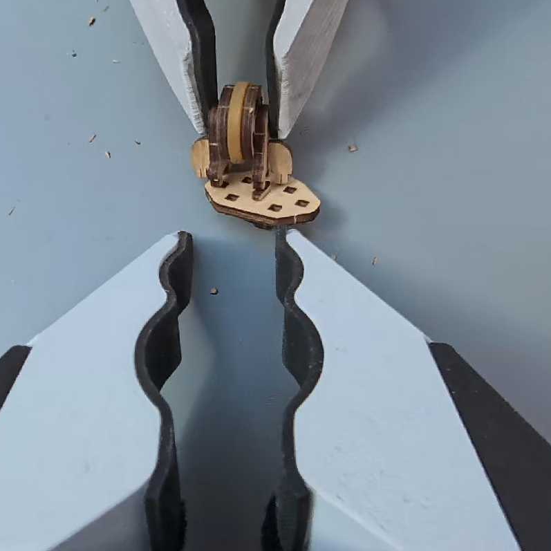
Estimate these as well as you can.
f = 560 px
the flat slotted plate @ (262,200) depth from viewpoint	149 millimeters
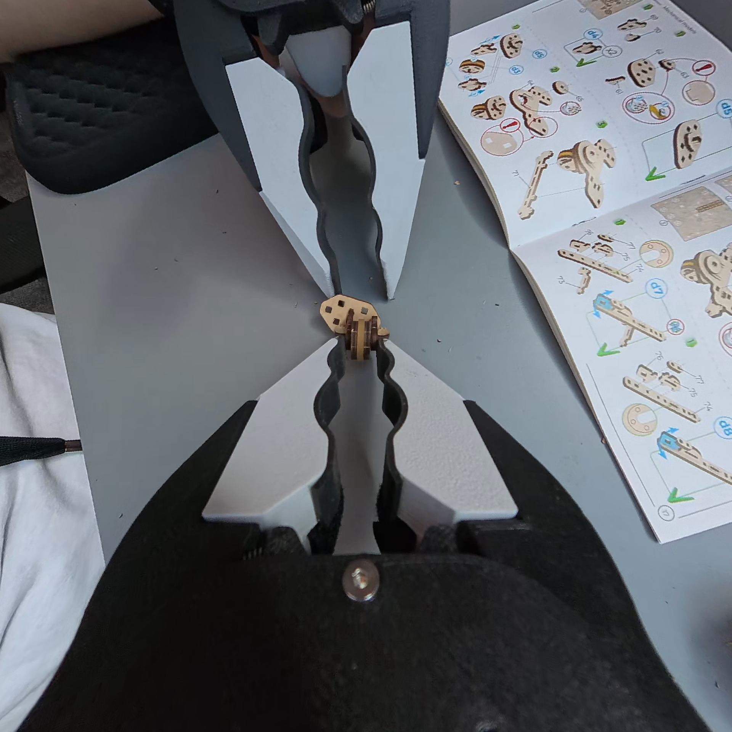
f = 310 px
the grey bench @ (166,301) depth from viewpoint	188 millimeters
